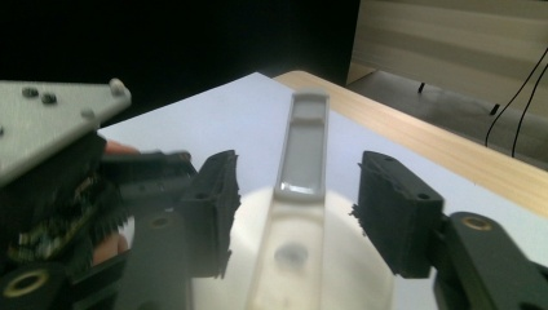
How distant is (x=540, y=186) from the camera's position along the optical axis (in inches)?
11.99

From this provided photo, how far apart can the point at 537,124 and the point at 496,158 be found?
116.9 cm

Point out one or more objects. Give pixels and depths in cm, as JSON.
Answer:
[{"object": "single grey handle", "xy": [304, 146], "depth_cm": 35.2}]

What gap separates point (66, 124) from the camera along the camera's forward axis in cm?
9.5

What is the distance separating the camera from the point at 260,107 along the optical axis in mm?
434

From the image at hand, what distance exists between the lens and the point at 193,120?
0.418 meters

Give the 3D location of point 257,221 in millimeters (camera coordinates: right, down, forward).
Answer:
(-15, 63, 266)

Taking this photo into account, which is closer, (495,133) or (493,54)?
(493,54)

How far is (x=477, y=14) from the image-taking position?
1.074 meters

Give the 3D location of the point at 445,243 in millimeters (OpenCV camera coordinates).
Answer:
(40, 21, 65)

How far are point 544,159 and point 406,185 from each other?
1.616 m

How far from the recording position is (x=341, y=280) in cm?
21.4

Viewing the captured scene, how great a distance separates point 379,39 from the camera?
140.4cm

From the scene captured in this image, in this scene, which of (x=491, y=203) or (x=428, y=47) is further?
(x=428, y=47)

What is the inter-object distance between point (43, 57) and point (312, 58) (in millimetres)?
865

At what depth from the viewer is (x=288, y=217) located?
26.7cm

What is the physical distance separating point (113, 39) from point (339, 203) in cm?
63.5

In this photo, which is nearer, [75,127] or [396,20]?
[75,127]
